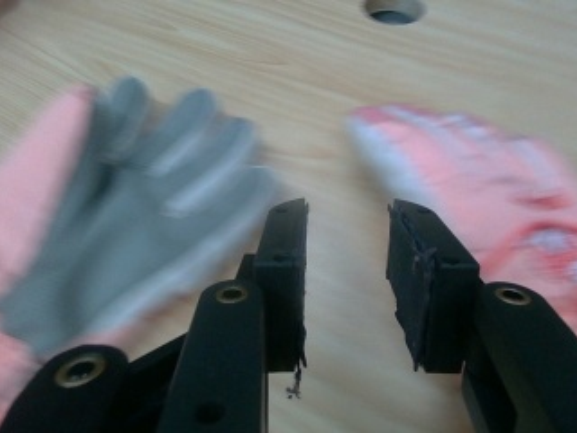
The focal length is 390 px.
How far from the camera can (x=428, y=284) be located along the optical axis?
74 mm

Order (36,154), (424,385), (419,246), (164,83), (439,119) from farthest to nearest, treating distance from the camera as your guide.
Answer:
(164,83) > (36,154) > (439,119) > (424,385) > (419,246)

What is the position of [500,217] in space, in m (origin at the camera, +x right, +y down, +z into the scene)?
(0.082, 0.000, 0.148)

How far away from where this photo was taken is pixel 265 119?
0.25 m

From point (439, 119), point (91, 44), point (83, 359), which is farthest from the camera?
point (91, 44)

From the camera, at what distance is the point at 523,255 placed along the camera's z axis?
0.465 ft

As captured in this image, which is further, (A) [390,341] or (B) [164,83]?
(B) [164,83]

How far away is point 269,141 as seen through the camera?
0.24 meters

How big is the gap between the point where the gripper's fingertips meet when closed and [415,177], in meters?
0.07

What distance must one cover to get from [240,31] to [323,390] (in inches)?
10.28

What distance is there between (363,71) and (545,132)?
0.12 m

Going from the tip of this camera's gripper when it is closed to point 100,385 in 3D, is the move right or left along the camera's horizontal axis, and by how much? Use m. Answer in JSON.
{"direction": "left", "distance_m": 0.041}

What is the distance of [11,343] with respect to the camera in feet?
0.57

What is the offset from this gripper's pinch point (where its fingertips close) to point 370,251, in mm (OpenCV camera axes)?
(27, 11, 84)

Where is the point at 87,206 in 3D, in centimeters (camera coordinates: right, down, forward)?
(-10.1, -0.5, 20.3)

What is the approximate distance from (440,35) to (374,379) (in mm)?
253

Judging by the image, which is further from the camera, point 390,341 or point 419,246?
point 390,341

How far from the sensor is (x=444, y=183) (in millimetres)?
157

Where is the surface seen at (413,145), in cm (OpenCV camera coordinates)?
(5.5, -3.1, 16.8)

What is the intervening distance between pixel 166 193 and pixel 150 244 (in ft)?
0.09

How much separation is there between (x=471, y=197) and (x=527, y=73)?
169 millimetres

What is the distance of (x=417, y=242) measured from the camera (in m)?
0.08

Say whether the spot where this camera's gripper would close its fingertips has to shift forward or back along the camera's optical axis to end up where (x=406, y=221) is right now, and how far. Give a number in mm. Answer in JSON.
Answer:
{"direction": "back", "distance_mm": 19}

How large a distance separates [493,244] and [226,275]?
12.0cm

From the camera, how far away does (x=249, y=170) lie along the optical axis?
19.9 centimetres

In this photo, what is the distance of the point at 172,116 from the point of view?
0.22m

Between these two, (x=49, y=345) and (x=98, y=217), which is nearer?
(x=49, y=345)
